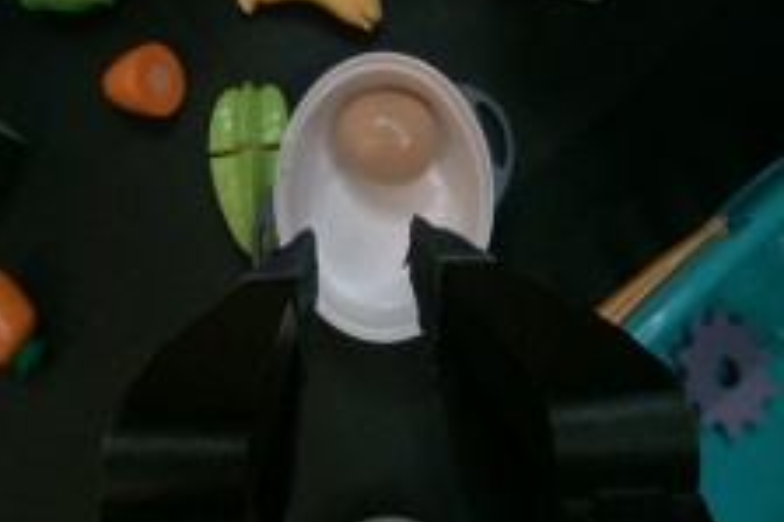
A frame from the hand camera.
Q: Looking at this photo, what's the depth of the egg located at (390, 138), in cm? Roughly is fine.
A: Estimated at 31 cm.
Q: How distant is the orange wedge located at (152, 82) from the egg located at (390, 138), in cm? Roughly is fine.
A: It comes to 15 cm.
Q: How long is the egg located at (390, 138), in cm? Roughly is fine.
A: Probably 6 cm.
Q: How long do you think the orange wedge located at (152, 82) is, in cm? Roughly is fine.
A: Roughly 5 cm at its longest.
